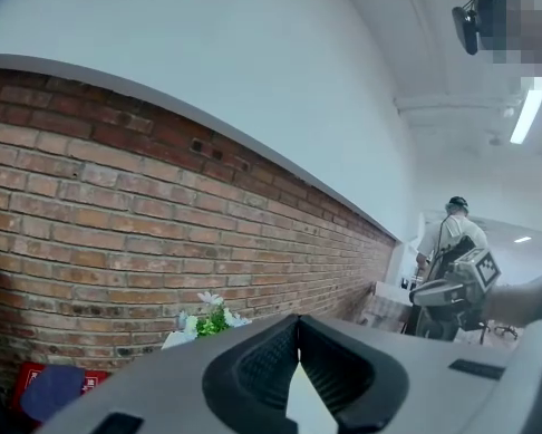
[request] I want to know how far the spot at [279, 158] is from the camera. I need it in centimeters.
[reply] It's 64.1 cm away.
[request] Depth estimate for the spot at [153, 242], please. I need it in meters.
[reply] The depth is 0.494 m.
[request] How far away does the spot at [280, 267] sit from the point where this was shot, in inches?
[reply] The spot at [280, 267] sits about 33.4 in away.
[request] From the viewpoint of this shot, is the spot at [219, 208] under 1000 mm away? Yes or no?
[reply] yes
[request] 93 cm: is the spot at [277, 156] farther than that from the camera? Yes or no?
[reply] no
